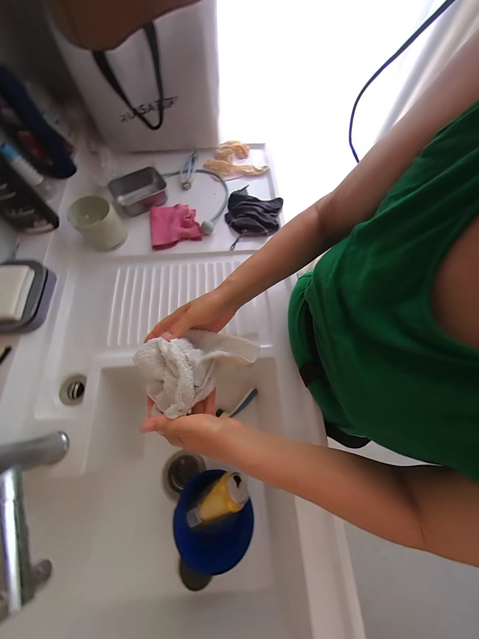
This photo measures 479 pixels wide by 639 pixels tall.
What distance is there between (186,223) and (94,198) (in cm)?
20.4

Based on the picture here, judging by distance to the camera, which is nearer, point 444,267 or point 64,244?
point 444,267

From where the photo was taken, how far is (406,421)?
0.603ft

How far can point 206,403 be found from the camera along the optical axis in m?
0.340

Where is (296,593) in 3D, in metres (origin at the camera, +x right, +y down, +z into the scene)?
(0.121, 0.582, 0.453)

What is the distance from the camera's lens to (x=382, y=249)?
0.683 feet

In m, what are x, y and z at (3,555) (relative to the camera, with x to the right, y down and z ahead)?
(-0.265, 0.264, 0.238)

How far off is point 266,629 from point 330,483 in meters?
0.438

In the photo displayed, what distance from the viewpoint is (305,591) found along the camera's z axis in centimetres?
45.4

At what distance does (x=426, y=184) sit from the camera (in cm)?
16.8

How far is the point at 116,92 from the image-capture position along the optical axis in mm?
465

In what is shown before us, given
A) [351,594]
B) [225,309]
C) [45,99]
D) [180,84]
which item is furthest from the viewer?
[180,84]

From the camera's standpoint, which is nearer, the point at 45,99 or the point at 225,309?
the point at 225,309

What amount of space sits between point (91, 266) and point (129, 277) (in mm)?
86

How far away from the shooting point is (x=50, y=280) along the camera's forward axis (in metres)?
0.455

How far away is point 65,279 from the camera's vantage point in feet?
1.558

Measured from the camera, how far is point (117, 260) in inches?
20.75

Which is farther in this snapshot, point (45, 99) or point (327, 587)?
point (45, 99)

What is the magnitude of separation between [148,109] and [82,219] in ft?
1.106

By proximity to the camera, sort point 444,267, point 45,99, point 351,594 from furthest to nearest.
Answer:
point 45,99 > point 351,594 > point 444,267

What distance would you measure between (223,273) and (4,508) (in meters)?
0.519

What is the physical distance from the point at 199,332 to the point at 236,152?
632 mm

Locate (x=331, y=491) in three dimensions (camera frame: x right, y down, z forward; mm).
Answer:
(103, 193, 238)
